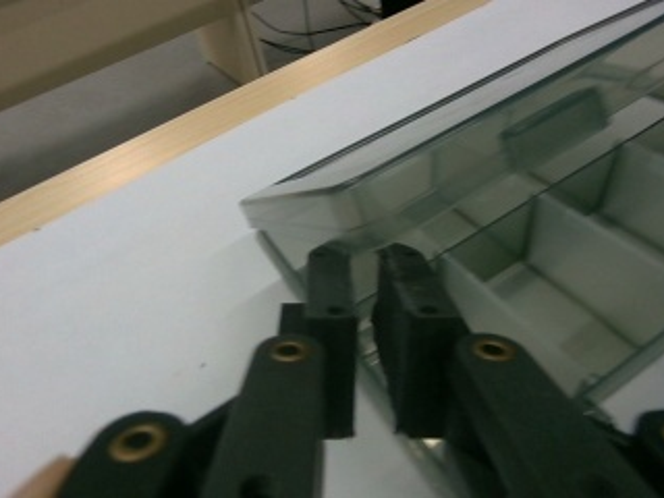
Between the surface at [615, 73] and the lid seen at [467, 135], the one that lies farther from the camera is the surface at [615, 73].
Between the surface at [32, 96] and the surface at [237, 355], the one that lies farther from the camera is the surface at [32, 96].
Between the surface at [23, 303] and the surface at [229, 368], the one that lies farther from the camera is the surface at [23, 303].
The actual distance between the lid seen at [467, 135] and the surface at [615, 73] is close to 2.5 in.
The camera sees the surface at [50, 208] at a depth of 13.4 in.
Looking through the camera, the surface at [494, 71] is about 12.7 in away.
